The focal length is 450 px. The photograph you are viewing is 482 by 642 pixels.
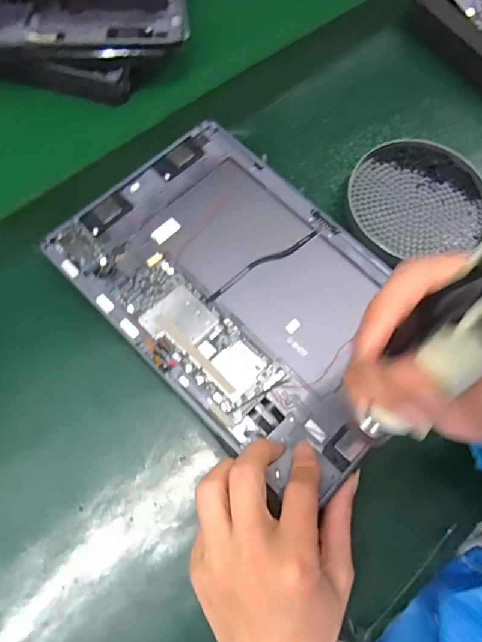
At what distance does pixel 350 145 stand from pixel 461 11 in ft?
0.560

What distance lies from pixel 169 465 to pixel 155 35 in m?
0.342

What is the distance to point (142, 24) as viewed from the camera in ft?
1.264

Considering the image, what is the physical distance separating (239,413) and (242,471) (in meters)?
0.058

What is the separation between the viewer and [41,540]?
0.284 metres

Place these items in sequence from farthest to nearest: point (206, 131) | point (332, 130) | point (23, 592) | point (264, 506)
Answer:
point (332, 130) → point (206, 131) → point (23, 592) → point (264, 506)

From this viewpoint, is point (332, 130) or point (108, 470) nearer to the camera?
point (108, 470)

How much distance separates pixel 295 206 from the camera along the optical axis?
0.341 meters

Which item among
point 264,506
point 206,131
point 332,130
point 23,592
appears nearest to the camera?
point 264,506

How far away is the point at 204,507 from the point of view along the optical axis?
0.774 feet

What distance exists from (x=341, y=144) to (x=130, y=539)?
350 mm

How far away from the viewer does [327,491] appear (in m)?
0.269

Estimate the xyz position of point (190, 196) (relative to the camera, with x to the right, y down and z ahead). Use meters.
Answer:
(-0.038, -0.094, 0.342)

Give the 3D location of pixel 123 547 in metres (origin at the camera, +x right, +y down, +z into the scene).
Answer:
(-0.074, 0.142, 0.282)

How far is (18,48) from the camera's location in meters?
0.370

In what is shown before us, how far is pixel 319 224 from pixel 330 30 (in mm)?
215

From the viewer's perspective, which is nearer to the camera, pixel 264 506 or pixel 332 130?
pixel 264 506

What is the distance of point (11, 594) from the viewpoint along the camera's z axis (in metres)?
0.272

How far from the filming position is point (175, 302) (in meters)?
0.312

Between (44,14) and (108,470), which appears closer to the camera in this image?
(108,470)

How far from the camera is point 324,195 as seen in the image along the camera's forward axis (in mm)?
378

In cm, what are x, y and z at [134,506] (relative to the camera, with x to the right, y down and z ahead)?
(-6.9, 12.1, 29.3)
